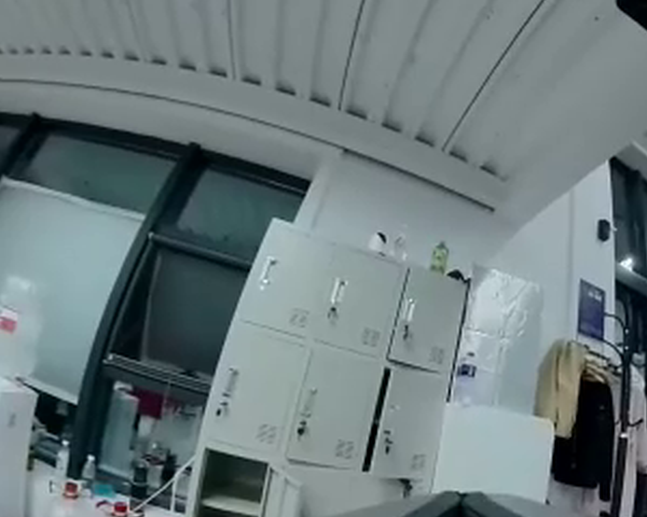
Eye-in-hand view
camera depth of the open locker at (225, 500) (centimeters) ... 109.0
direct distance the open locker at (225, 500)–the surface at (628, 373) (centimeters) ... 192.7
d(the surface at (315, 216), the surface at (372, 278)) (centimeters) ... 72.7
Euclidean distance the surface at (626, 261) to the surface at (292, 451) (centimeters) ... 363.3
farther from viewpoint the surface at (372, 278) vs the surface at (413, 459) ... surface at (372, 278)
